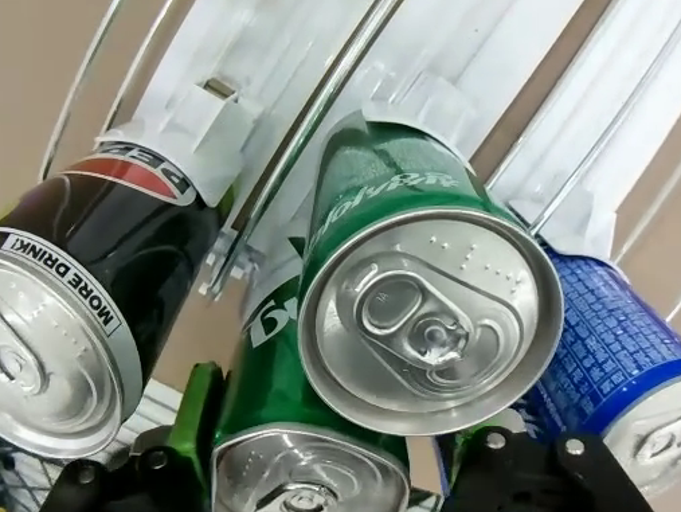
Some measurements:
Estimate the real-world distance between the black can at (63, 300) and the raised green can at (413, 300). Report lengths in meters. about 0.064 m
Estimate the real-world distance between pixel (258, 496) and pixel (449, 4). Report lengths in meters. about 0.189 m
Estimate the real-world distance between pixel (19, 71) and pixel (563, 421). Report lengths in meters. about 0.271 m
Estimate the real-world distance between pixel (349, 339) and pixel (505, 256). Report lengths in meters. about 0.032 m
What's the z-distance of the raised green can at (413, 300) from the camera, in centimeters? about 8.6 cm
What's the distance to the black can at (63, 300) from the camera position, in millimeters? about 81 mm
